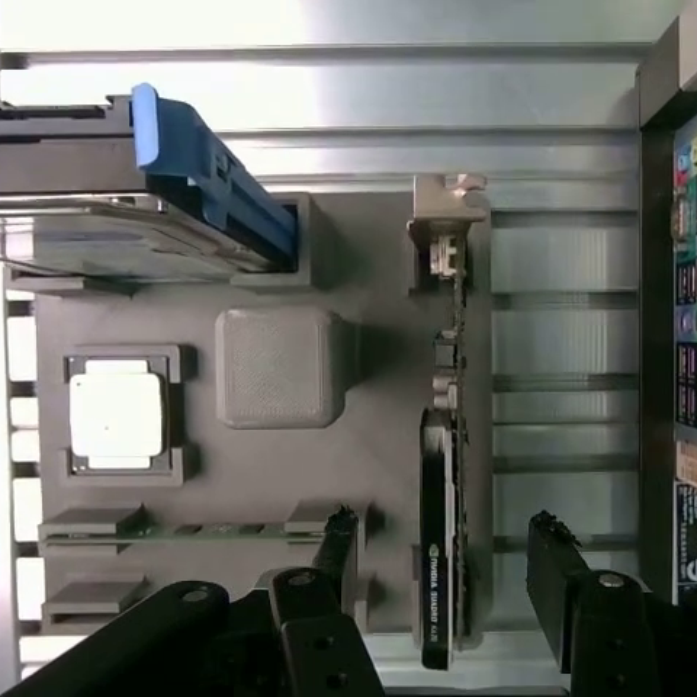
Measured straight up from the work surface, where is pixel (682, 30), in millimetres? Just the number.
57
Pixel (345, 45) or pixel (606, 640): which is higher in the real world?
pixel (606, 640)
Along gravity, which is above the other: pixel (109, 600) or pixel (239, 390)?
pixel (239, 390)
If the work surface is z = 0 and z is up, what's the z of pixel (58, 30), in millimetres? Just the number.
0
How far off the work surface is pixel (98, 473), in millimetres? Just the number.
19
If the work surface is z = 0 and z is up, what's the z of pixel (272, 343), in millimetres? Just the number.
146
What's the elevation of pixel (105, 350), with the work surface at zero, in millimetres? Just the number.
20
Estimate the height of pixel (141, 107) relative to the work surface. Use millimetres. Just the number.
167
